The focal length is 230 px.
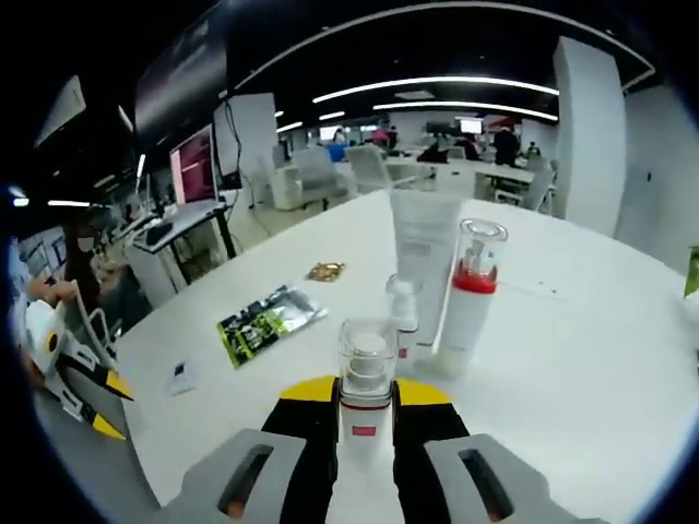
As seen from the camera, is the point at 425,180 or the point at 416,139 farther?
the point at 416,139

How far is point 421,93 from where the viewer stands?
3712 millimetres

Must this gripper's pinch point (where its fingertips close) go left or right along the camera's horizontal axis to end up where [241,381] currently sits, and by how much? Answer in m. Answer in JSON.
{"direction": "left", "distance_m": 0.162}

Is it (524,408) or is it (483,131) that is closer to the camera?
(524,408)

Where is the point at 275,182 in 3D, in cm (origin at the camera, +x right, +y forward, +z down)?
(-136.0, 317.8, -139.6)

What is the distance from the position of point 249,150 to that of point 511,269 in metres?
4.616

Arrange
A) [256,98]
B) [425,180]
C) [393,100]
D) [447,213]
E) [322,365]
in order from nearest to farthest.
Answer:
[447,213] → [322,365] → [425,180] → [256,98] → [393,100]

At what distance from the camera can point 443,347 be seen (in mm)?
215

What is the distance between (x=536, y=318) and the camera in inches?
11.03

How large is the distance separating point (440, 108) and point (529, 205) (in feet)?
12.275

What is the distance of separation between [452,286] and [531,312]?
22.6 centimetres

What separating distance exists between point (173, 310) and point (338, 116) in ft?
17.778

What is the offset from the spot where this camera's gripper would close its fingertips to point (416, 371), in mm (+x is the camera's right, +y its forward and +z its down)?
(48, 112, 56)

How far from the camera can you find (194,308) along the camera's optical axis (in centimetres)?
36.4

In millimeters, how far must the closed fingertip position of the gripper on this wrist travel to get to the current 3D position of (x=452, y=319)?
91

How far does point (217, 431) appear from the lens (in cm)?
17.1

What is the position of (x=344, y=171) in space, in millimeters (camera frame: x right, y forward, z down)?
(-221, 2419, -1144)

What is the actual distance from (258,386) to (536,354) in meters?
0.352

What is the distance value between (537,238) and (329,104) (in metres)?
5.451

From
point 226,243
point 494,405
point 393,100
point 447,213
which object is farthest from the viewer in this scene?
point 393,100

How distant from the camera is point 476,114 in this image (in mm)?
3493

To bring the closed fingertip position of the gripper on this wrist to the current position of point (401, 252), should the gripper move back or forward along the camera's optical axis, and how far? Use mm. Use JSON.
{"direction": "forward", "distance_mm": 66}

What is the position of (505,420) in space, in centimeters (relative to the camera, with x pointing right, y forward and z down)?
(14.3, 16.7, 15.0)

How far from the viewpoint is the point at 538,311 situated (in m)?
0.290

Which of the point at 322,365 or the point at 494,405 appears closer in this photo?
the point at 494,405

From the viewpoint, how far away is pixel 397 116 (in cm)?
420.4

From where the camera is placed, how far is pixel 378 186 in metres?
1.829
